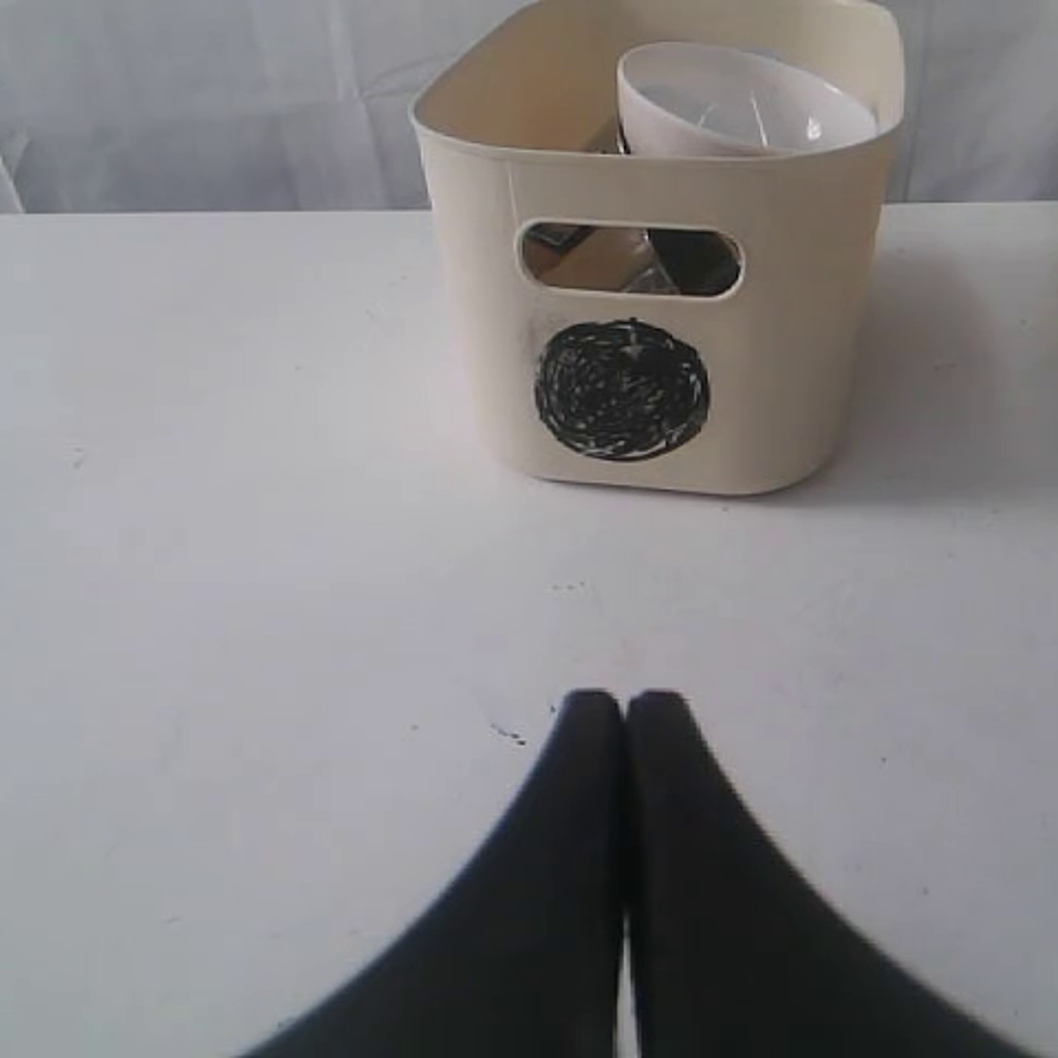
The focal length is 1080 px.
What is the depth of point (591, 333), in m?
0.391
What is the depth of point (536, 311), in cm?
39.0
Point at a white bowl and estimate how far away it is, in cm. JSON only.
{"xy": [693, 100], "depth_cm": 47.9}
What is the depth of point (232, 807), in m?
0.316
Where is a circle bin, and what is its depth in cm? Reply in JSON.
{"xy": [717, 395], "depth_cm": 40.2}
